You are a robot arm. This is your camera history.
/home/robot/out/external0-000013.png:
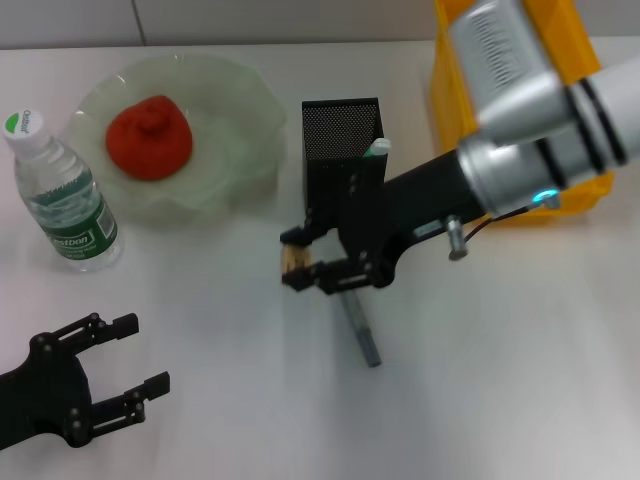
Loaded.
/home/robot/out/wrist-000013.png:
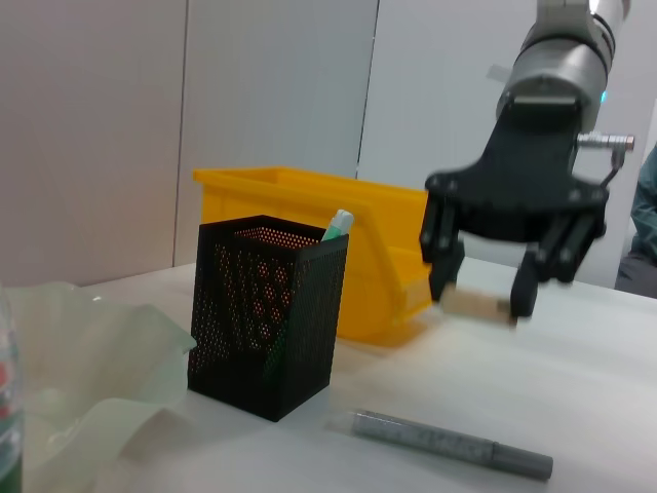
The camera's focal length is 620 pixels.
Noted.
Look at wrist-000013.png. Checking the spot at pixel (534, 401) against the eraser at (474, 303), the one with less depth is the eraser at (474, 303).
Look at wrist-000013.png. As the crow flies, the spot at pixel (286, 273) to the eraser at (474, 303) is 10.9 centimetres.
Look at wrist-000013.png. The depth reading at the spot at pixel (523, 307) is 34.4 centimetres.
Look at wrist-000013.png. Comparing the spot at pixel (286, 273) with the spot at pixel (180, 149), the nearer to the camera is the spot at pixel (286, 273).
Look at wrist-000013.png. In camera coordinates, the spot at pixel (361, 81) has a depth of 96.7 centimetres.
